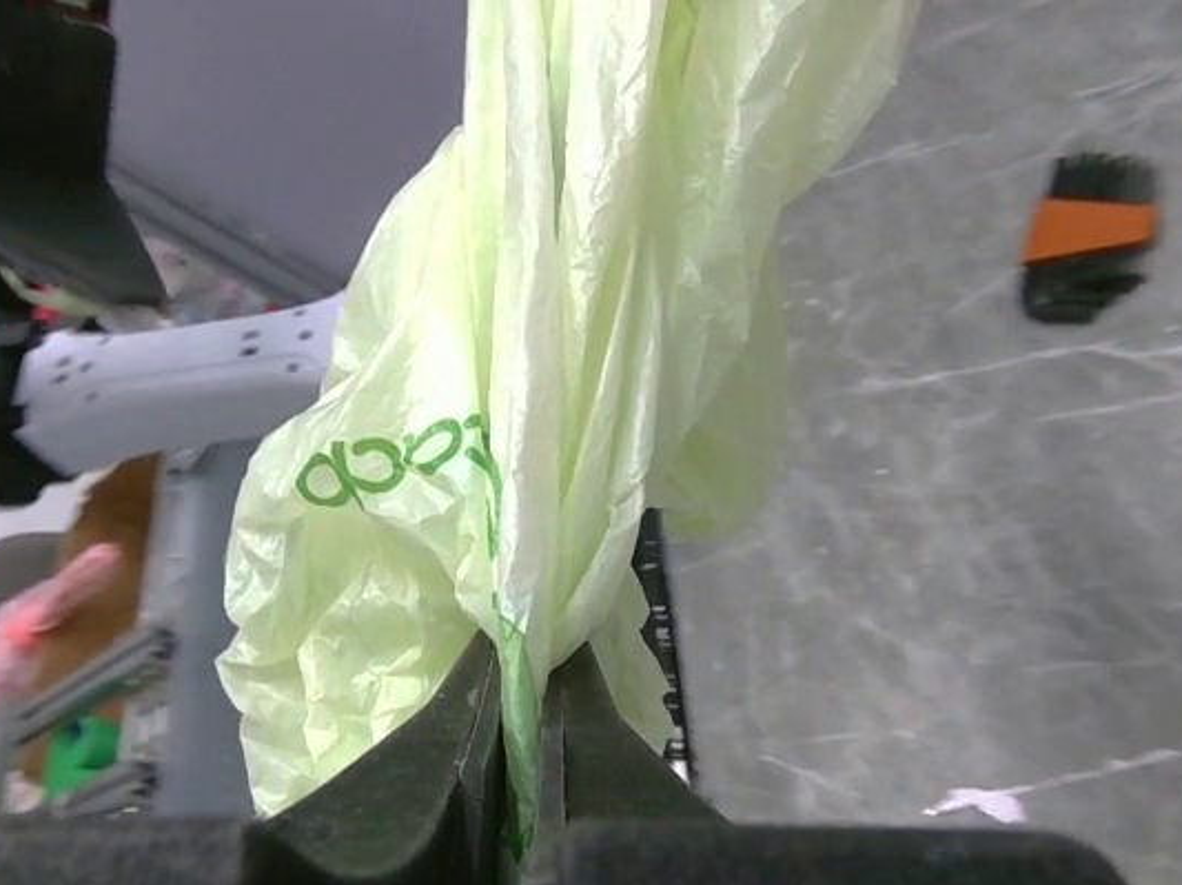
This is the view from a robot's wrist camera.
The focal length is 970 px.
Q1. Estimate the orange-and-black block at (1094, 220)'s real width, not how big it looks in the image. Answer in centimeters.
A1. About 4.4 centimeters.

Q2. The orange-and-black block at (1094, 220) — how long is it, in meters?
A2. About 0.078 meters.

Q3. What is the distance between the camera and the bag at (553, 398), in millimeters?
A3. About 121 millimeters.

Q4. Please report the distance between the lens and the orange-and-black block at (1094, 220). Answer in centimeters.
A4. About 40.1 centimeters.

